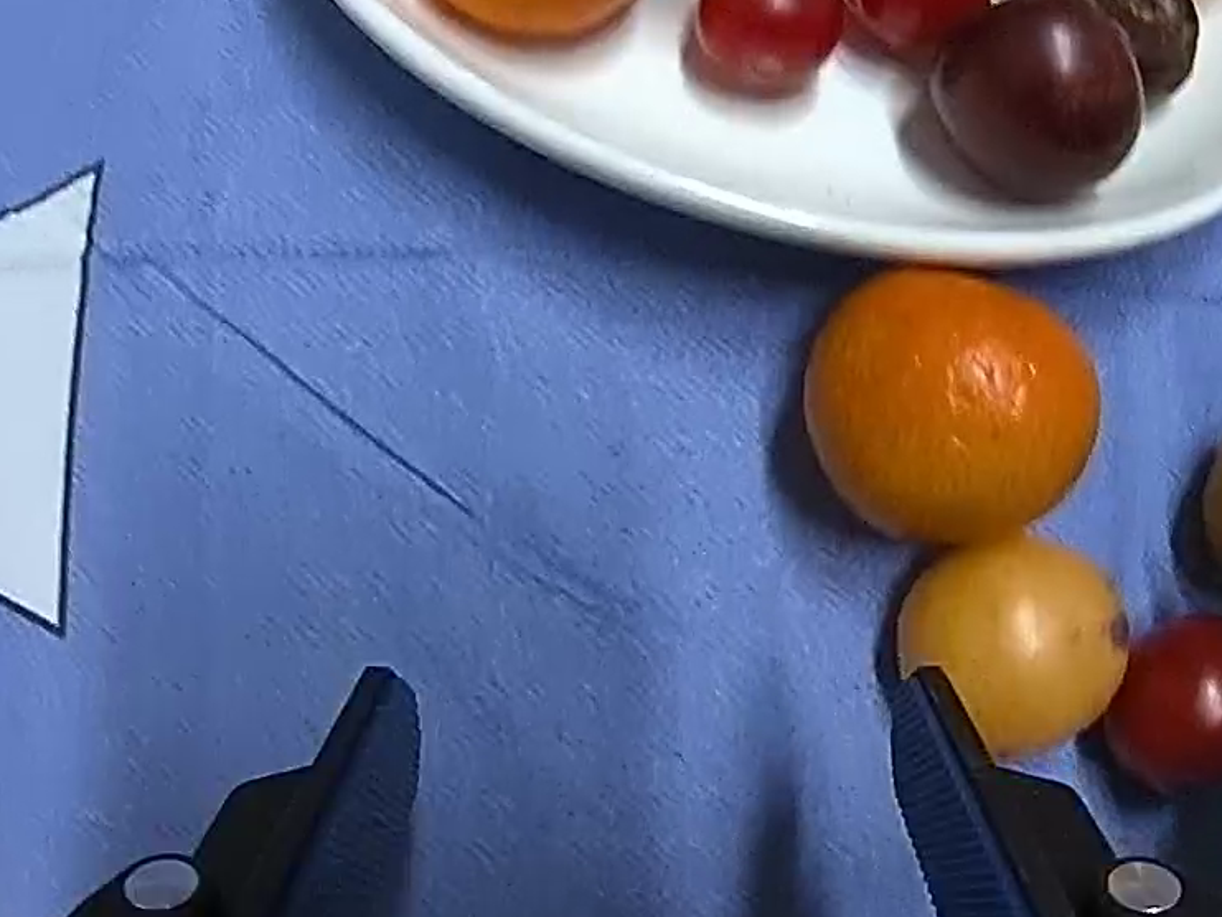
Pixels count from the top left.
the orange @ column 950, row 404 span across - 4.6 centimeters
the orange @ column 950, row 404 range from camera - 14.1 centimeters
